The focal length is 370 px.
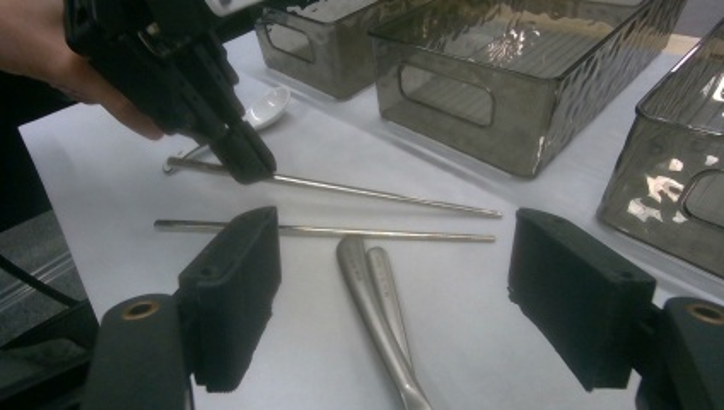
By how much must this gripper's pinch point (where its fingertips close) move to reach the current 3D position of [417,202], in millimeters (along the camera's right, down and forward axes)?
(30, -8, 147)

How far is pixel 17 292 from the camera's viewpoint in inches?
43.05

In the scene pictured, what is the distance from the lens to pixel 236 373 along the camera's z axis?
0.074 m

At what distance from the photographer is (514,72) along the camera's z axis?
0.216 metres

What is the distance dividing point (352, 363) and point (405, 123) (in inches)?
8.00

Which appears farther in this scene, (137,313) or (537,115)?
(537,115)

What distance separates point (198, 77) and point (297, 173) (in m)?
0.105

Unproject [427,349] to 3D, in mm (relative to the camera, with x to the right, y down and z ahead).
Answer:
(34, 73, 189)

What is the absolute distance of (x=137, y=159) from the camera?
34.8 centimetres

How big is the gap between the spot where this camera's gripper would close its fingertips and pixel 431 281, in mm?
115

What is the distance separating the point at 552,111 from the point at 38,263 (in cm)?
149.3

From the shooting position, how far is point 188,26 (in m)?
0.181

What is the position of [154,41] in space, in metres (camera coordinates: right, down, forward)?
(-0.105, -0.083, 0.187)

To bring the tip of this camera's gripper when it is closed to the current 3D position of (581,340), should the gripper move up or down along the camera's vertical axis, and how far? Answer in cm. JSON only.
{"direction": "down", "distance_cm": 2.2}

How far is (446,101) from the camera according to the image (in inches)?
10.55

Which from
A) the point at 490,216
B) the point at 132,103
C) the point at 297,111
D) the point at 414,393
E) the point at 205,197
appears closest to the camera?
the point at 414,393

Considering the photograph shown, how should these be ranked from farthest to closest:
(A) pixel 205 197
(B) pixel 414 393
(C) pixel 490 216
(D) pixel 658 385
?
(A) pixel 205 197 → (C) pixel 490 216 → (B) pixel 414 393 → (D) pixel 658 385

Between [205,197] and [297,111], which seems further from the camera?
[297,111]

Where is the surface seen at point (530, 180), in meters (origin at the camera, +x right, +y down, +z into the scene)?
(0.119, -0.018, 0.261)

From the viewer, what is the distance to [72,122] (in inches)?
16.49

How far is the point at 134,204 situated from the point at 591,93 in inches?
14.15

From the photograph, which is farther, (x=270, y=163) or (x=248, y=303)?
(x=270, y=163)

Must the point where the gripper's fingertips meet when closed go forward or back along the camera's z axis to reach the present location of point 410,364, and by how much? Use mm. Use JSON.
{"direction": "forward", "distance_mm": 69}

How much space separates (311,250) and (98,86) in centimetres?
14.7

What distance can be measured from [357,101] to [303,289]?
21.2 cm

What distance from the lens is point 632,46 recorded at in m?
0.278

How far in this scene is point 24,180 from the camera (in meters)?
1.065
